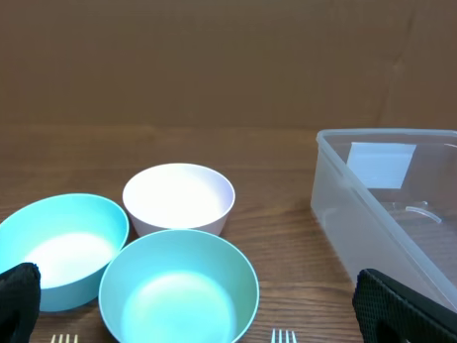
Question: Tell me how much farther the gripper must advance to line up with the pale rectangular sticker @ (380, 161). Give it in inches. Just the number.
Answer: 11

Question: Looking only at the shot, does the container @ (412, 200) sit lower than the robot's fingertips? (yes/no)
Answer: no

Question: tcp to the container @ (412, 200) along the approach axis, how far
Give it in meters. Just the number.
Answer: 0.29

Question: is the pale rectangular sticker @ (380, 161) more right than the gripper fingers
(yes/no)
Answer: yes

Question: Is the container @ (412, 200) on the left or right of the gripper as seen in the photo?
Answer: right

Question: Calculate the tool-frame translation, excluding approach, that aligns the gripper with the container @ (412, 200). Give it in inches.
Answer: right 11, then down 6

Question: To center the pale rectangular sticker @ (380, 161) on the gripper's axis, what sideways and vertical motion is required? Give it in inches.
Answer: right 9, then down 4

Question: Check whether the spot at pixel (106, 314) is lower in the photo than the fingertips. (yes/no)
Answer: yes

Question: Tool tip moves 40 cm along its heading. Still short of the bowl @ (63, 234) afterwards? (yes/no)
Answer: no

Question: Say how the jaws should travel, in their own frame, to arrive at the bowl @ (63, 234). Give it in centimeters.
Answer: left 14, then down 14, then forward 20

